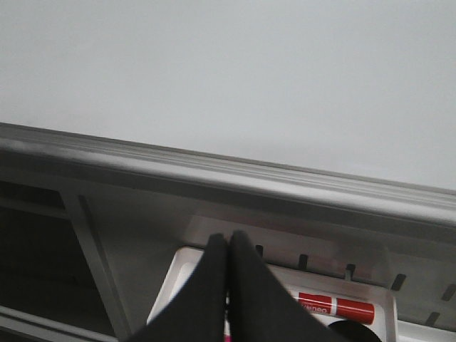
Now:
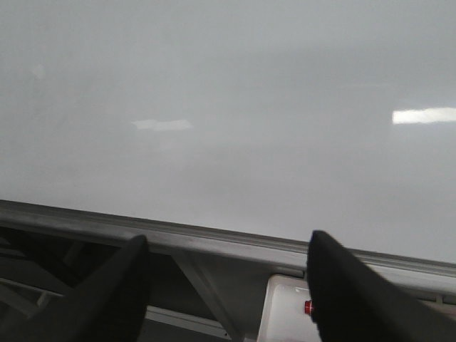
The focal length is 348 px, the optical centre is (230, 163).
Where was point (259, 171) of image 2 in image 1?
[180, 77]
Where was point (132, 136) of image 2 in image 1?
[48, 34]
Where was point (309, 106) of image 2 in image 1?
[238, 12]
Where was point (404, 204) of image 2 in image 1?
[318, 114]
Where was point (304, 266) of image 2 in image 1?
[212, 179]
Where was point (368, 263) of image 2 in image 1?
[277, 176]
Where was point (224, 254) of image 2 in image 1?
[127, 167]
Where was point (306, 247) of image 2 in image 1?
[215, 160]
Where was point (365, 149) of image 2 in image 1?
[287, 58]
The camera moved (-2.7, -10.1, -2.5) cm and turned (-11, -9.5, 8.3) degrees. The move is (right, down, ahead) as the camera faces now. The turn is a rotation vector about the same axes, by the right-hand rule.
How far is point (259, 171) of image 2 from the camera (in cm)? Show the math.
Match in image 1: (180, 77)
Lens distortion: small
Corrected for the turn = (180, 77) rotated by (11, 9.5, -8.3) degrees = (219, 8)
Parallax in y = 8 - 171 = -163 px
Pixels from centre = 8 - 163 = -155 px
Depth = (focal length * move down - pixels from centre * move ahead) / parallax = (348 * (-10.1) - (-155) * (-2.5)) / (-163) = (-3514.8 - 387.5) / (-163) = -3902.3 / (-163) = 23.9 cm
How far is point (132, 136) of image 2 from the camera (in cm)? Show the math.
Match in image 1: (48, 34)
Lens distortion: small
Corrected for the turn = (48, 34) rotated by (11, 9.5, -8.3) degrees = (83, -10)
Parallax in y = -10 - 136 = -146 px
Pixels from centre = -10 - 163 = -173 px
Depth = (focal length * move down - pixels from centre * move ahead) / parallax = (348 * (-10.1) - (-173) * (-2.5)) / (-146) = (-3514.8 - 432.5) / (-146) = -3947.3 / (-146) = 27.0 cm
